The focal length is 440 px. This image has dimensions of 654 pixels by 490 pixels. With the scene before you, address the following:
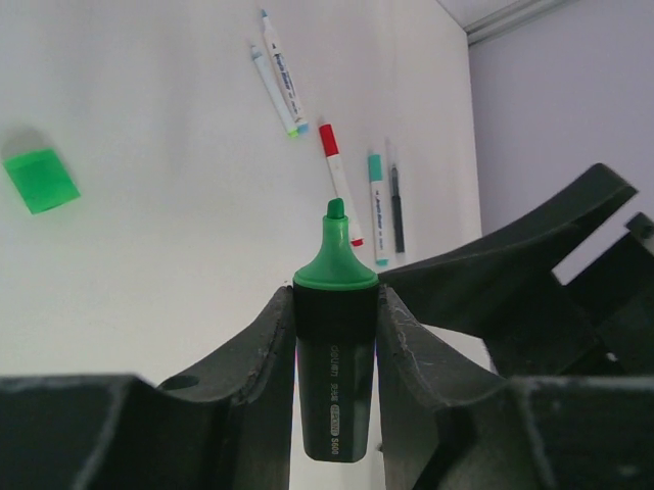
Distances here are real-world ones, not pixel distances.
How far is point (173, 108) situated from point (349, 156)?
0.194 m

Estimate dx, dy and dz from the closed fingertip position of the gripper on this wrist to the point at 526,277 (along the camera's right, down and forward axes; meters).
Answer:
(0.084, -0.004, 0.041)

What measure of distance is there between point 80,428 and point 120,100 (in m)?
0.303

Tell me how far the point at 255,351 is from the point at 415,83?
562 mm

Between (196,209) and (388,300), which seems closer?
(388,300)

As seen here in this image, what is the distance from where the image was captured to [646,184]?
0.576m

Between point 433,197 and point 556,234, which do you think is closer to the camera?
point 556,234

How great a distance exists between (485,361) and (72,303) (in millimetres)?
537

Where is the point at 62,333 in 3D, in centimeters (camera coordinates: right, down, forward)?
(-14.7, 4.9, 24.8)

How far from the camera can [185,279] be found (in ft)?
1.004

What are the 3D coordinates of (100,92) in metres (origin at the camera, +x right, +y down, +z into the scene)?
(-0.144, -0.097, 0.282)

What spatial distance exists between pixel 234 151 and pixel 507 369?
0.837 feet

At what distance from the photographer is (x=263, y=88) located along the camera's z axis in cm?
38.4

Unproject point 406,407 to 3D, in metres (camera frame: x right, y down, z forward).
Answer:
(0.013, 0.027, 0.071)

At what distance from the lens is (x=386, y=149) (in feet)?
1.677

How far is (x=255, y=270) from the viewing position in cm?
35.0

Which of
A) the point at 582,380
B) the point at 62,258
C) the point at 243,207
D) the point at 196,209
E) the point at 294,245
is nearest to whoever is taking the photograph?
the point at 582,380

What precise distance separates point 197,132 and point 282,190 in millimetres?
86

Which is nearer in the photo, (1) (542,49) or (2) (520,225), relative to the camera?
(2) (520,225)

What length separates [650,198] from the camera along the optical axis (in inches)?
22.46

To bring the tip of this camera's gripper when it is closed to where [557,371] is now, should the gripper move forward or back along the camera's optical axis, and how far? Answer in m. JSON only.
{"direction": "forward", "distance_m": 0.029}

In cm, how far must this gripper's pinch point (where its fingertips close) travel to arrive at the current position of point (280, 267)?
22.4

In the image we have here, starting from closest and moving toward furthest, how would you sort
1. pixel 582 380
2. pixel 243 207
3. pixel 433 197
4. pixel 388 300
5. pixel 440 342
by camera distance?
pixel 582 380
pixel 440 342
pixel 388 300
pixel 243 207
pixel 433 197

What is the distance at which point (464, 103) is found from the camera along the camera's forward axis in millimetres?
694

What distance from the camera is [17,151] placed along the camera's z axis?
0.245 m

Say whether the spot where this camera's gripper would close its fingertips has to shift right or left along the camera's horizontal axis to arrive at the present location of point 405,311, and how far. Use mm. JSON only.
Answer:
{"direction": "right", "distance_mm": 18}

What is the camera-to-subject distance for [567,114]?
0.657m
